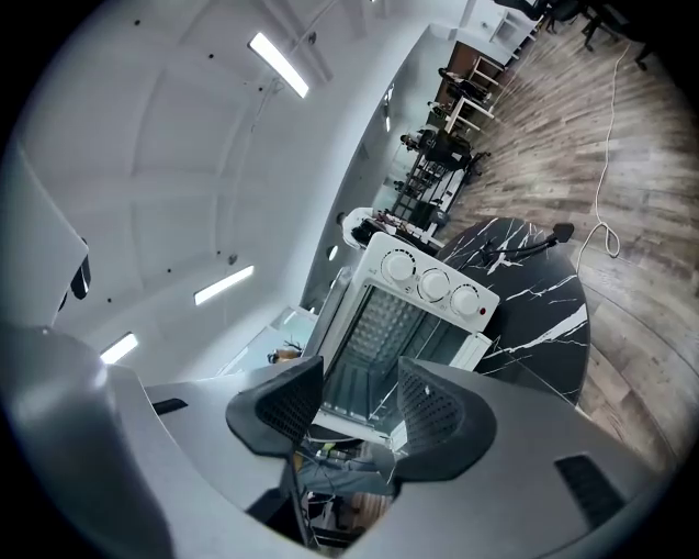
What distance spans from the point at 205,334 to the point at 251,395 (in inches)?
151.14

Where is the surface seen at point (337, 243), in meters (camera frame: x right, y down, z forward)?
(-0.303, -0.904, 4.080)

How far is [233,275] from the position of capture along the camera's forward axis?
2.445 m

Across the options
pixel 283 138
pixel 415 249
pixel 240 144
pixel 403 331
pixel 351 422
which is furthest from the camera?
pixel 283 138

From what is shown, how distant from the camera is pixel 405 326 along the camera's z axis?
0.499m

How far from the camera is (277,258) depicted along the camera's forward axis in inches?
152.65

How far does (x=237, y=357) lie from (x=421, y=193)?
5.017m

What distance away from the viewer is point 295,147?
2.602 metres

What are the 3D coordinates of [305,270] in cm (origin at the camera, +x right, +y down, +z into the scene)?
(-103.0, -20.5, 383.1)

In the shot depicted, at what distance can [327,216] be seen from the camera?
3.261 metres

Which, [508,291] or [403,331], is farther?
[403,331]

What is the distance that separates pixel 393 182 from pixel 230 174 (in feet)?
11.148

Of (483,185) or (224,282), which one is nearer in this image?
(483,185)

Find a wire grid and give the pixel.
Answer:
(383, 324)

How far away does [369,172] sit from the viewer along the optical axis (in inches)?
140.14

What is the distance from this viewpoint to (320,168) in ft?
9.481

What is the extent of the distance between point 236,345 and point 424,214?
4443mm

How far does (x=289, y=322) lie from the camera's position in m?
3.690
